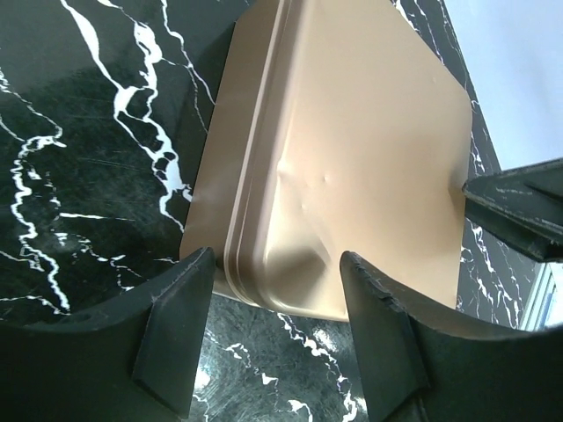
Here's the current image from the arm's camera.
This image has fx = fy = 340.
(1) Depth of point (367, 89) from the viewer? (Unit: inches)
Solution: 7.2
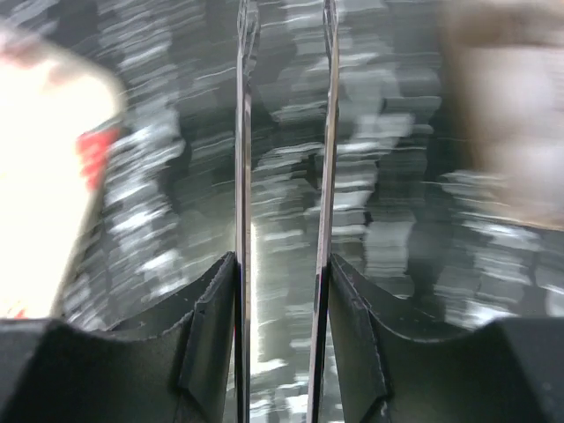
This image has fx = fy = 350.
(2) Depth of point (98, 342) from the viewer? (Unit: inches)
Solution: 1.6
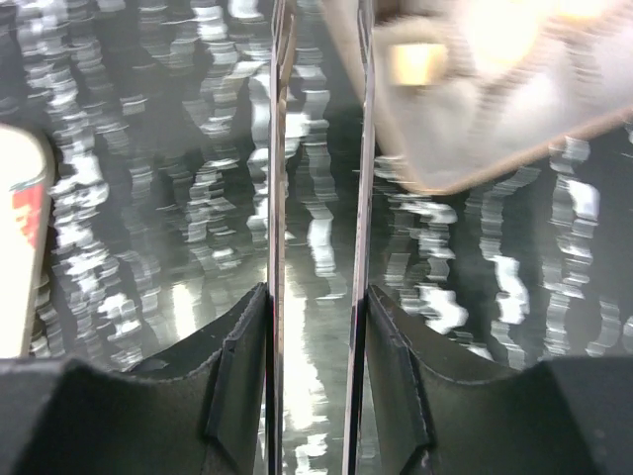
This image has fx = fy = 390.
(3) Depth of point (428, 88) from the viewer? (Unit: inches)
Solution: 10.6
